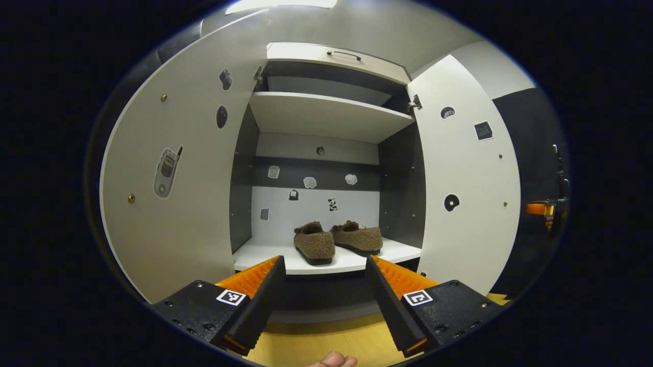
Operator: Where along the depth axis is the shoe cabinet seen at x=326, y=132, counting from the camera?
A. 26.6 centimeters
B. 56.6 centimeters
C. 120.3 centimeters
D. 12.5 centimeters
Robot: B
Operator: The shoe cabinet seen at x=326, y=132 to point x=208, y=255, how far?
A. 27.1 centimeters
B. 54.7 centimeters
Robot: B
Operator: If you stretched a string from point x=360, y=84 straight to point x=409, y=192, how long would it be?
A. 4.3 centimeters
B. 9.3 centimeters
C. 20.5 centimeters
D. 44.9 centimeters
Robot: D
